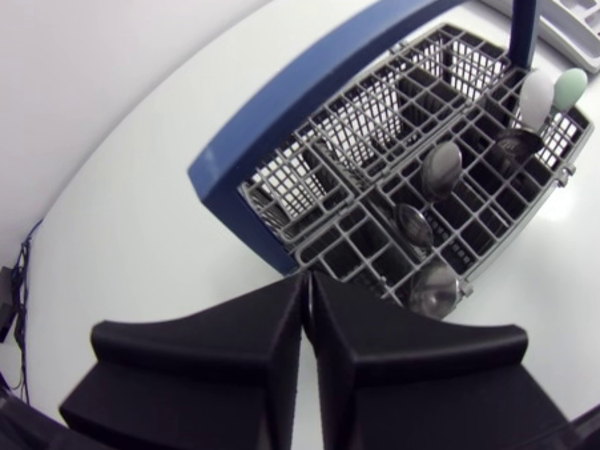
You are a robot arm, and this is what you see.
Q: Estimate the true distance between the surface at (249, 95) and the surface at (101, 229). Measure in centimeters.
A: 32.7
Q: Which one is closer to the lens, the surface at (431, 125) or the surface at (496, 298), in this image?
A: surface at (431, 125)
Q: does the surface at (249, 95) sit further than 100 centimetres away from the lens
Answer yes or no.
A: no
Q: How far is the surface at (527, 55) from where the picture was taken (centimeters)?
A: 13.6
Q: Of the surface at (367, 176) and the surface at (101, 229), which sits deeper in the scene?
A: surface at (101, 229)
